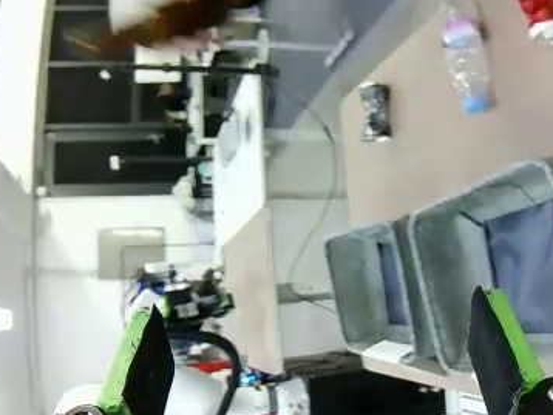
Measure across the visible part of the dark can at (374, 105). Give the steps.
Actual size: about 10.6 cm
Edge pixels: (374, 83), (376, 140)
Apparent size = sqrt((376 - 374)^2 + (140 - 83)^2) = 57 px
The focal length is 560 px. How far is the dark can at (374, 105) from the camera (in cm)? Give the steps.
Distance from the camera = focal length * actual size / apparent size = 560 * 10.6 / 57 = 104.1 cm
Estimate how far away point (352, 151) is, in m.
1.226
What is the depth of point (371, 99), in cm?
102.7
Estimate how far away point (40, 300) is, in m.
5.126
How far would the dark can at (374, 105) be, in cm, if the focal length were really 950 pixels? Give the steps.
Distance from the camera = focal length * actual size / apparent size = 950 * 10.6 / 57 = 176.7 cm
